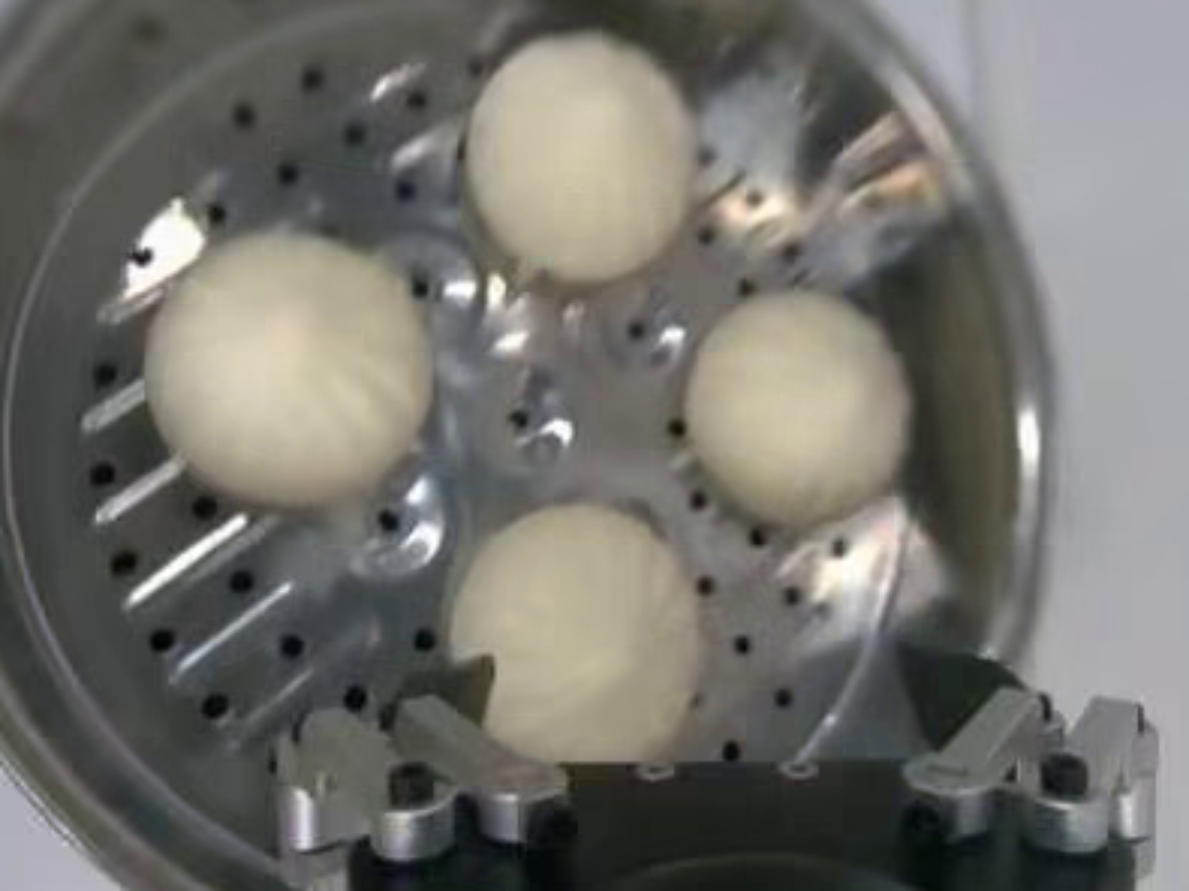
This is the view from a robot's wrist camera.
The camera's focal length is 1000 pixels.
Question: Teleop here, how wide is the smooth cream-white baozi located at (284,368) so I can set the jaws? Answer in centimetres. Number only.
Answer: 7.4

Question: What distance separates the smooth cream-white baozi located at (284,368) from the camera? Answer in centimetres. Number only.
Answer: 25.6

